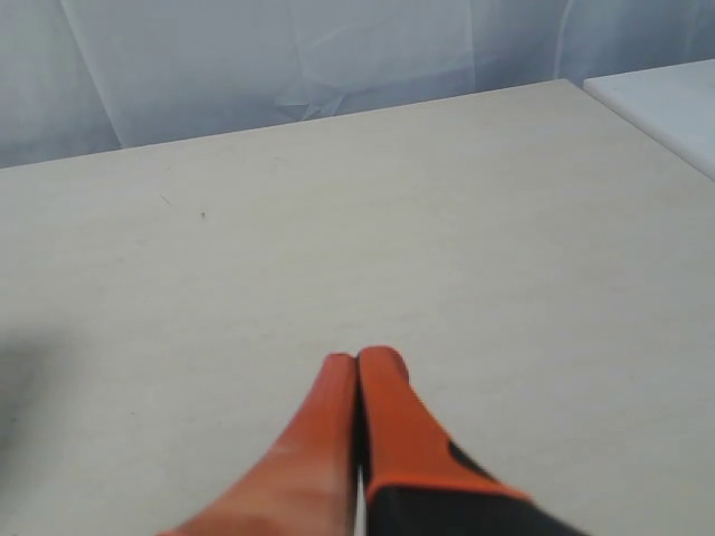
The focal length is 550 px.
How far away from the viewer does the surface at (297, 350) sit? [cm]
36.0
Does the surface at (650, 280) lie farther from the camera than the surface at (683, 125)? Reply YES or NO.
NO
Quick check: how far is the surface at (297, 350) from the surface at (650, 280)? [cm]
24.8
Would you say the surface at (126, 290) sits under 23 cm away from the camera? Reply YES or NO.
NO
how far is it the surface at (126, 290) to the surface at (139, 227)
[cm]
9.1
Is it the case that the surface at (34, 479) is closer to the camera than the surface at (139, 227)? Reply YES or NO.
YES
